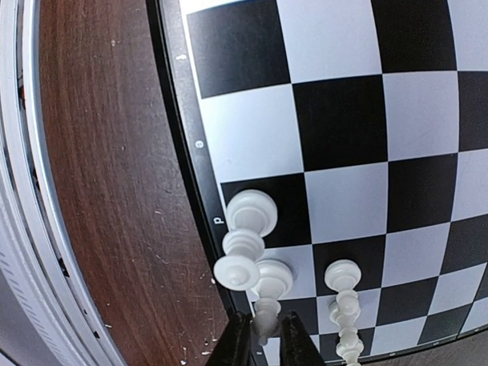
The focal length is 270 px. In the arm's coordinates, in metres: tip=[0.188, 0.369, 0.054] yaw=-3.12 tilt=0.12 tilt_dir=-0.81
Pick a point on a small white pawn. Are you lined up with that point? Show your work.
Small white pawn: at (273, 286)
Where the gripper would land: (264, 322)
Gap right in the picture: about 0.002 m
Gap up in the picture: about 0.006 m
Picture right, in the arm's axes = (cos(yaw), sin(yaw)) = (cos(-3.12), sin(-3.12)) = (-1.000, -0.022)
Picture up, in the arm's axes = (-sin(yaw), cos(yaw)) = (0.022, -1.000)
Move = gap right * picture right + gap up * picture up = 0.002 * (-1.000, -0.022) + 0.006 * (0.022, -1.000) = (-0.002, -0.006) m
Goal = tip + move = (0.188, 0.369) + (-0.002, -0.006) = (0.186, 0.363) m
Length of the move = sqrt((-0.002)^2 + (-0.006)^2) = 0.006 m
Lined up (within 0.02 m)? 0.006 < 0.02, so yes
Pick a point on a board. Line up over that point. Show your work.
Board: at (356, 102)
Where the gripper would land: (264, 322)
Gap right in the picture: about 0.031 m
Gap up in the picture: about 0.077 m
Picture right, in the arm's axes = (cos(yaw), sin(yaw)) = (cos(-3.12), sin(-3.12)) = (-1.000, -0.022)
Picture up, in the arm's axes = (-sin(yaw), cos(yaw)) = (0.022, -1.000)
Move = gap right * picture right + gap up * picture up = 0.031 * (-1.000, -0.022) + 0.077 * (0.022, -1.000) = (-0.029, -0.078) m
Goal = tip + move = (0.188, 0.369) + (-0.029, -0.078) = (0.159, 0.291) m
Length of the move = sqrt((-0.029)^2 + (-0.078)^2) = 0.083 m
Lined up before the move (within 0.02 m)? 0.083 >= 0.02, so no
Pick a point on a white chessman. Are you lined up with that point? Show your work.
White chessman: at (252, 211)
Where the gripper would land: (264, 322)
Gap right in the picture: about -0.005 m
Gap up in the picture: about 0.041 m
Picture right, in the arm's axes = (cos(yaw), sin(yaw)) = (cos(-3.12), sin(-3.12)) = (-1.000, -0.022)
Picture up, in the arm's axes = (-sin(yaw), cos(yaw)) = (0.022, -1.000)
Move = gap right * picture right + gap up * picture up = -0.005 * (-1.000, -0.022) + 0.041 * (0.022, -1.000) = (0.006, -0.041) m
Goal = tip + move = (0.188, 0.369) + (0.006, -0.041) = (0.194, 0.328) m
Length of the move = sqrt(0.006^2 + (-0.041)^2) = 0.041 m
Lined up (within 0.02 m)? 0.041 >= 0.02, so no
